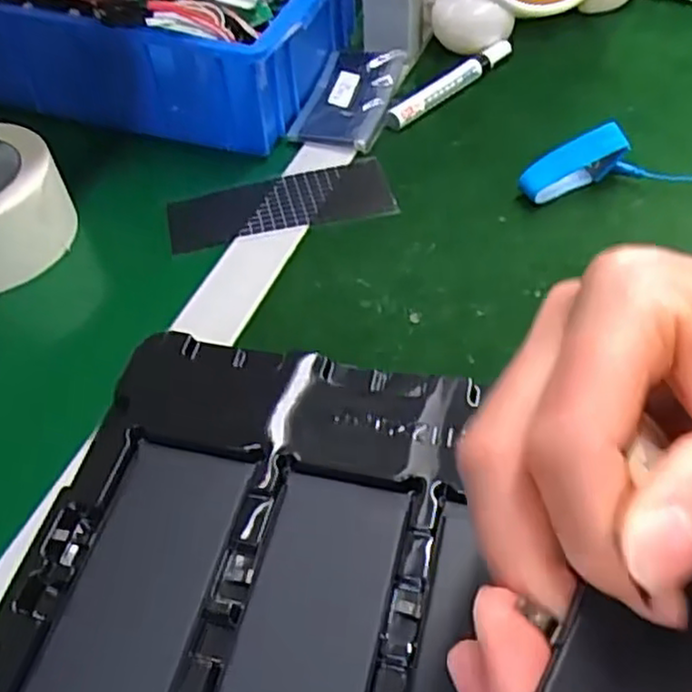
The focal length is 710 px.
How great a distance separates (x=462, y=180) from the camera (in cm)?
49.1

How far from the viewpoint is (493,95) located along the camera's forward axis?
1.797 feet

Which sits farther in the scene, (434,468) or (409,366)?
(409,366)

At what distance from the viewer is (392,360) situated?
0.390 m

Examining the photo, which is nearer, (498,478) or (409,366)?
(498,478)

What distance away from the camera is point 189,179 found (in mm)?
508

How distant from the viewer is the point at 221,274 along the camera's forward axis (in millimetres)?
444

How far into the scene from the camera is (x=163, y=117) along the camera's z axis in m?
0.527

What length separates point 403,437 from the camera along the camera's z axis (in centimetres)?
27.8

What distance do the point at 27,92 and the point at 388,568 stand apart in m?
0.464

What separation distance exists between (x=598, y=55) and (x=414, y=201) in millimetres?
239

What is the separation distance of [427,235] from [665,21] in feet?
1.191

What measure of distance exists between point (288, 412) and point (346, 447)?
0.091ft

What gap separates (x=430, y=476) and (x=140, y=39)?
35.8cm

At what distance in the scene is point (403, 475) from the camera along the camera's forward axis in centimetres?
26.9

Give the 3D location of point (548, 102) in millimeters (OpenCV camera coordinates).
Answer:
(154, -185, 540)

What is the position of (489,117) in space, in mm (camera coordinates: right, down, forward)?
(108, -170, 532)

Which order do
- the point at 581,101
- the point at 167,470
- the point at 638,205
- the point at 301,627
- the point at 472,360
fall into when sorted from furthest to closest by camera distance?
the point at 581,101 → the point at 638,205 → the point at 472,360 → the point at 167,470 → the point at 301,627

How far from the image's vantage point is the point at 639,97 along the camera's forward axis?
1.786ft

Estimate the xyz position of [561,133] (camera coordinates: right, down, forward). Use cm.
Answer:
(16.2, -15.9, 52.9)

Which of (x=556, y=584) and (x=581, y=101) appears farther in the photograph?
(x=581, y=101)

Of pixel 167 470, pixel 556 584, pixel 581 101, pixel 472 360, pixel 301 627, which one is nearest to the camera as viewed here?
pixel 556 584

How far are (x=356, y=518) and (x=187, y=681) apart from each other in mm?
79
